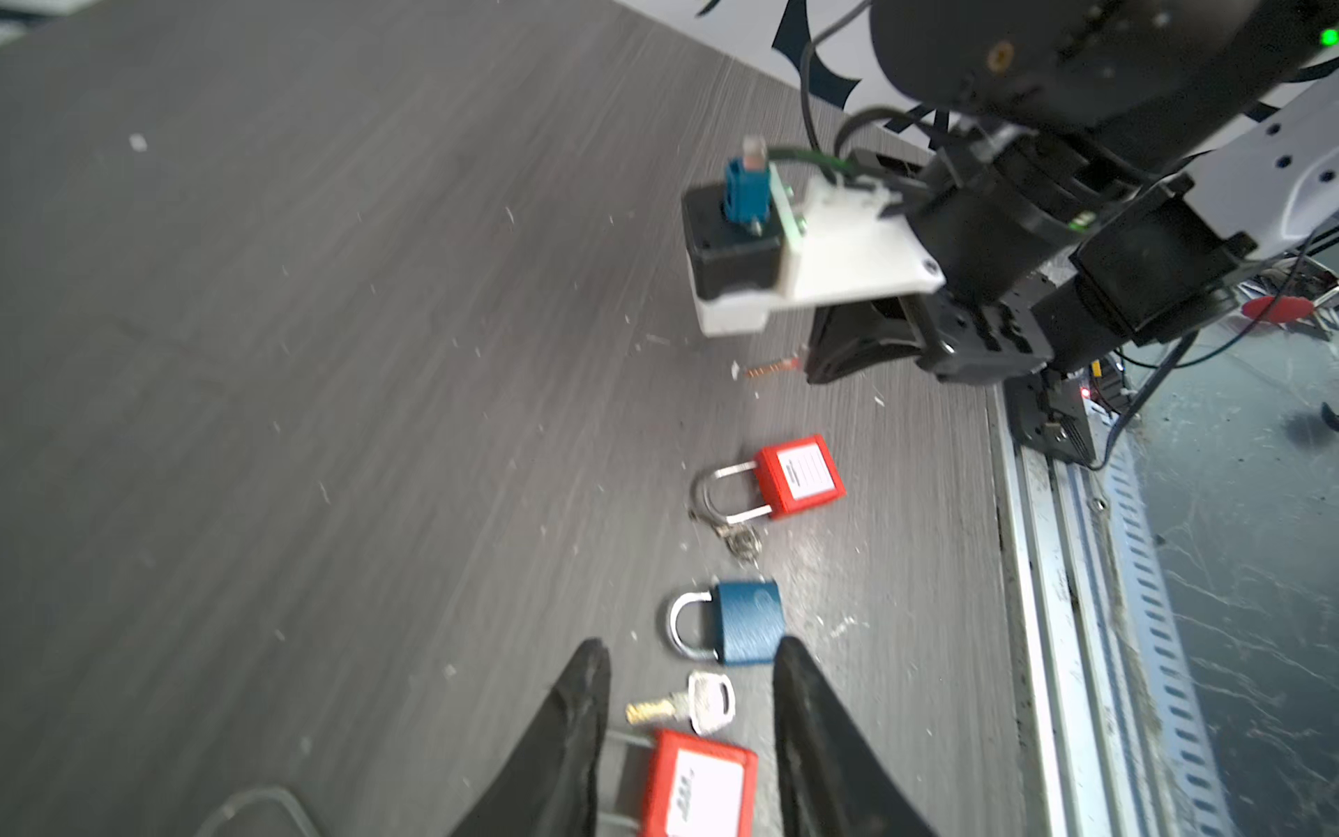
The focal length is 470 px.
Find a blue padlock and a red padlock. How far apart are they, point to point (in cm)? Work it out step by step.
Blue padlock: at (750, 617), depth ≈ 24.2 cm
Red padlock: at (797, 469), depth ≈ 28.2 cm
Offset in the image plane ≈ 7.4 cm
Depth offset = 28.2 − 24.2 = 4.0 cm
Straight-line distance = √(offset in the image plane² + depth offset²) = √(7.4² + 4.0²) = 8.4 cm
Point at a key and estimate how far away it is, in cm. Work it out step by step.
Pixel: (704, 704)
Edges: (634, 703), (735, 703)
Size in the image = 735 − 634 = 101 px
True size ≈ 5.1 cm
Distance = focal length × true size / size in the image = 470 × 5.1 / 101 = 23.7 cm
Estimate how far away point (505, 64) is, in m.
0.41
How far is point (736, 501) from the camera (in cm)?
28.5
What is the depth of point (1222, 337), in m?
0.52
